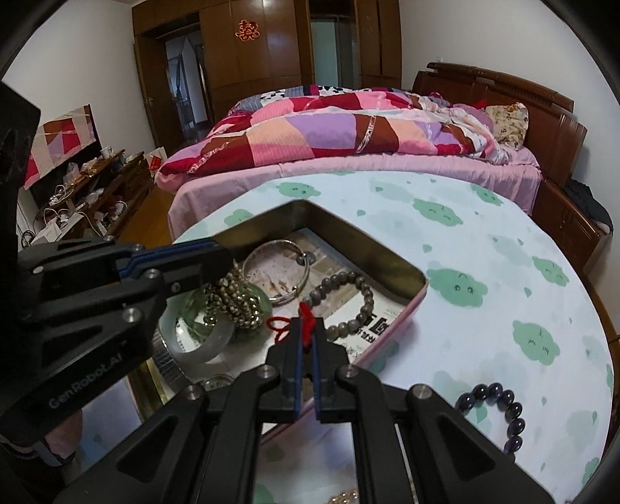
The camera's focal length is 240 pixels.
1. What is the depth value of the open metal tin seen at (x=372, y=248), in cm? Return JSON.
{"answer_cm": 18.5}
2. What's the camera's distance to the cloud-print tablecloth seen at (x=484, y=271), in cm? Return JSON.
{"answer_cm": 19.5}
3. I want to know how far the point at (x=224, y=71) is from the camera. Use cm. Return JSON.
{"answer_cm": 212.7}
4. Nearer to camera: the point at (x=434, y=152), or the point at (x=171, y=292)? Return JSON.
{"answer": "point at (x=171, y=292)"}
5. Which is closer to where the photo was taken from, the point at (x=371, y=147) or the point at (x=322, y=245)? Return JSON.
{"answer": "point at (x=322, y=245)"}
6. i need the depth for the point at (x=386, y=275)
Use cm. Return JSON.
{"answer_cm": 18.4}
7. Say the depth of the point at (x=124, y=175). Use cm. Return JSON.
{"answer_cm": 144.1}
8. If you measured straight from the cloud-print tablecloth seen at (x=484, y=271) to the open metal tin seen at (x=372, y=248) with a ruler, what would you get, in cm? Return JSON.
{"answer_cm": 13.6}
